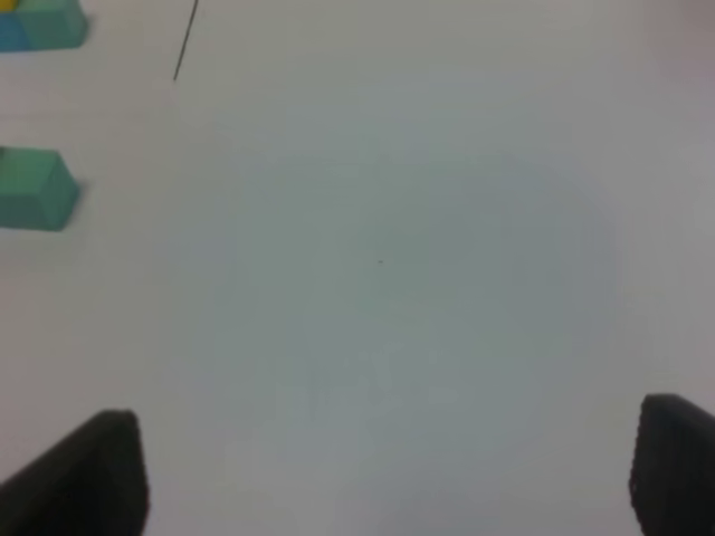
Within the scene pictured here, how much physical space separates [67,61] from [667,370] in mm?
527

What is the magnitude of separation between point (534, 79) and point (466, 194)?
0.140m

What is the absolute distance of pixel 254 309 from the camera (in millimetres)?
412

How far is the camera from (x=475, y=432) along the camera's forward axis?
1.162 feet

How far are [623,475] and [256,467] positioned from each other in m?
0.184

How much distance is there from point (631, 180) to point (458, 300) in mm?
159

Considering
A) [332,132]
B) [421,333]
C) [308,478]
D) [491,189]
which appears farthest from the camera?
[332,132]

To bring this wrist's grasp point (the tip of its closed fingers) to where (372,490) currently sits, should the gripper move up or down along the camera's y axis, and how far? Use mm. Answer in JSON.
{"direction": "down", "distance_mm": 78}

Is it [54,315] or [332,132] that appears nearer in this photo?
[54,315]

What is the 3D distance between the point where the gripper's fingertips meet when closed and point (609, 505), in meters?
0.252

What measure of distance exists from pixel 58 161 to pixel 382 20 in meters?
0.305

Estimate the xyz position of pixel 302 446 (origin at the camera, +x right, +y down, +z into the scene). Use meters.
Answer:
(-0.028, 0.091, 0.355)

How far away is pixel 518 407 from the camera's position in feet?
1.187

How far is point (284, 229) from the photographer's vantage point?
1.482 ft

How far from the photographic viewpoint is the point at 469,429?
35.5cm

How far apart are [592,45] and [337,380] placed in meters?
0.372

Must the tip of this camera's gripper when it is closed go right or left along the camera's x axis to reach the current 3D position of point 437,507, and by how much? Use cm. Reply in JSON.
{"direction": "right", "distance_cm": 3.6}

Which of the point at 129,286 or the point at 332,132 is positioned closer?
the point at 129,286

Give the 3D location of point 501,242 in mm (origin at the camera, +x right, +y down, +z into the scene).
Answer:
(94, -19, 434)

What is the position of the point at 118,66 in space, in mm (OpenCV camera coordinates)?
(-201, -176, 579)

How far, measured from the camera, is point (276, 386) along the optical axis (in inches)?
14.85

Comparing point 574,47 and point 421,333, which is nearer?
point 421,333

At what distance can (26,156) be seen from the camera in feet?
1.502

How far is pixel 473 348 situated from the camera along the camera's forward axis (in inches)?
15.18

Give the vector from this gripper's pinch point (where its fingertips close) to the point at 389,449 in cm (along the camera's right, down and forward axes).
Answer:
(1.3, 6.1, 23.1)

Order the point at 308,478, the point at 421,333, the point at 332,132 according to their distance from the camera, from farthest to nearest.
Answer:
the point at 332,132
the point at 421,333
the point at 308,478

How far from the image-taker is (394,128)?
1.672ft
